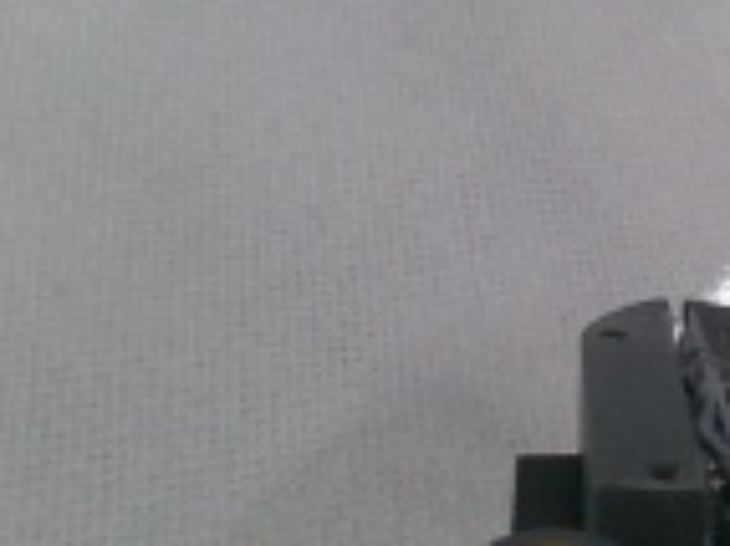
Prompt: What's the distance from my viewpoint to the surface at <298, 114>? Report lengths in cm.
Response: 16.0

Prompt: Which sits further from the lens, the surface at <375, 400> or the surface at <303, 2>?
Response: surface at <303, 2>

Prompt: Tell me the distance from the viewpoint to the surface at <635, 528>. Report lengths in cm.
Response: 7.8

